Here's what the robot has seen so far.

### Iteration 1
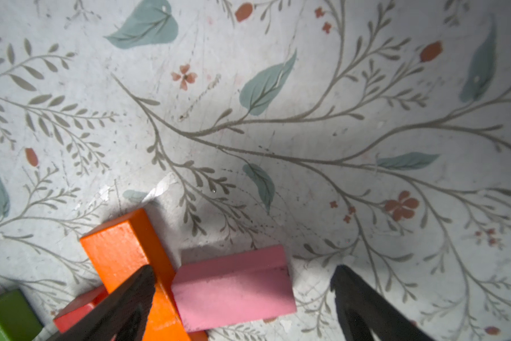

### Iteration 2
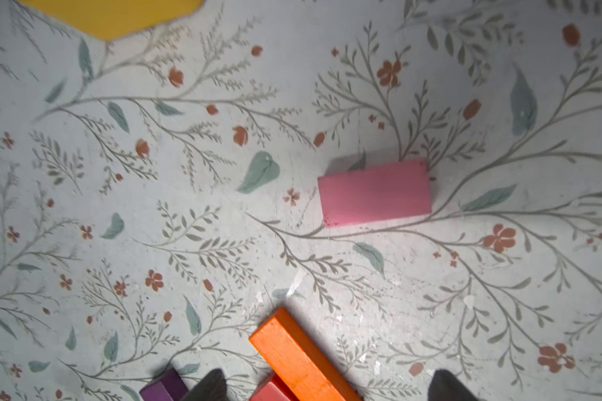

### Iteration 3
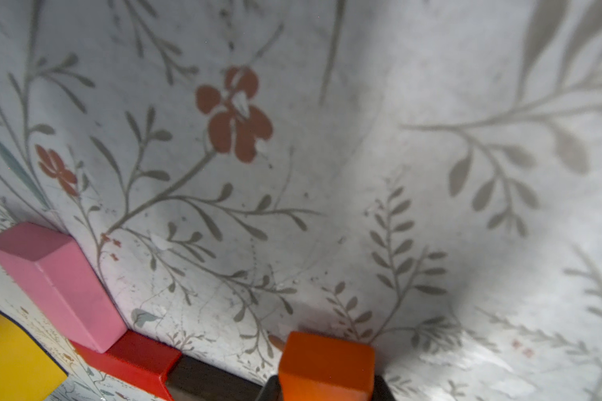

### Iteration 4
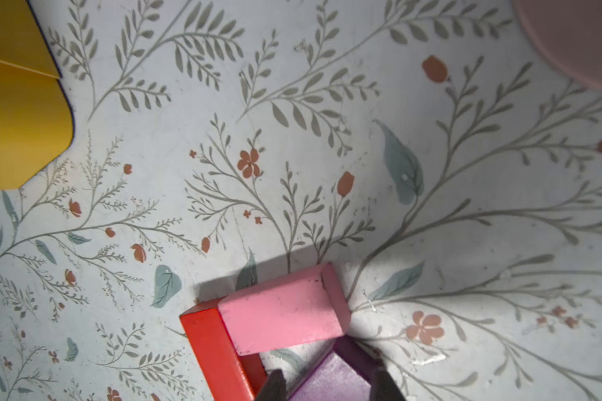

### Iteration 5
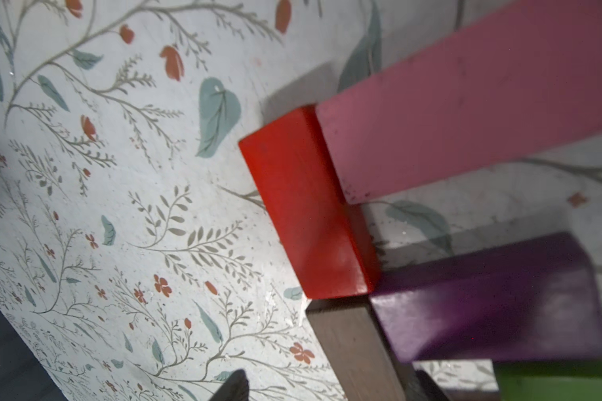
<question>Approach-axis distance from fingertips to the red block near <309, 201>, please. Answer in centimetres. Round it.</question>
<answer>2 cm.</answer>
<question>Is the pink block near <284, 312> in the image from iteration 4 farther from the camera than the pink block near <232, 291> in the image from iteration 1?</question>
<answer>Yes.</answer>
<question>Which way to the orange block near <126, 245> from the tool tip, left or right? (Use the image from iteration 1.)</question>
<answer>Left.</answer>
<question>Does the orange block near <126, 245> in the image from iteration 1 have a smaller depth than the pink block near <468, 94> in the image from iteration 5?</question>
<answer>No.</answer>
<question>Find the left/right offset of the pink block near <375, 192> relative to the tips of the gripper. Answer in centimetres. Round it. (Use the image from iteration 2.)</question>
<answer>Right by 2 cm.</answer>
